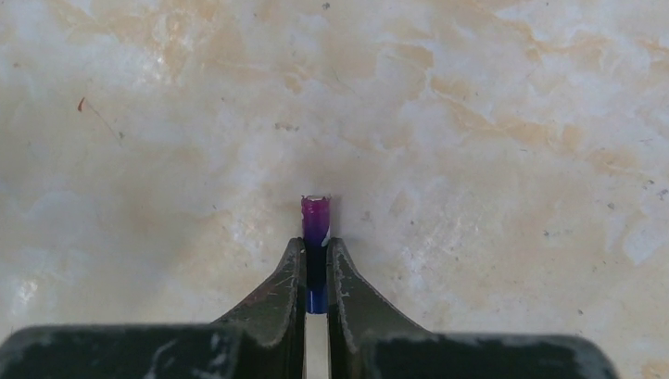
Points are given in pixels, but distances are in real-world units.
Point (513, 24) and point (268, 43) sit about 8.7 cm from each other.
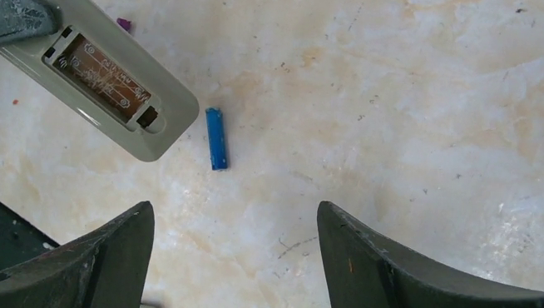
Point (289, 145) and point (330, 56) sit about 6.1 cm from each other.
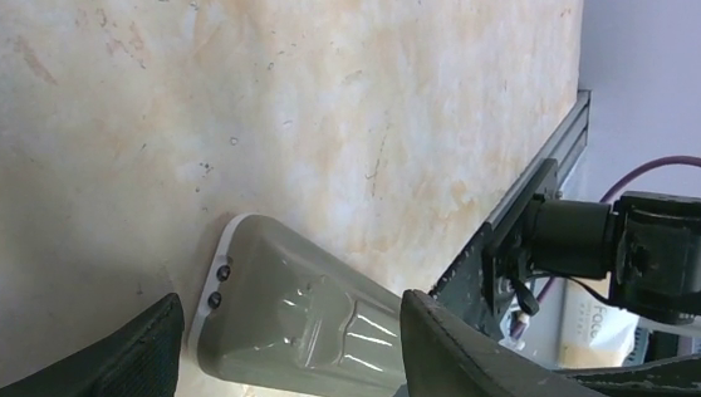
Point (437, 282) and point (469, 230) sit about 5.2 cm from each other.
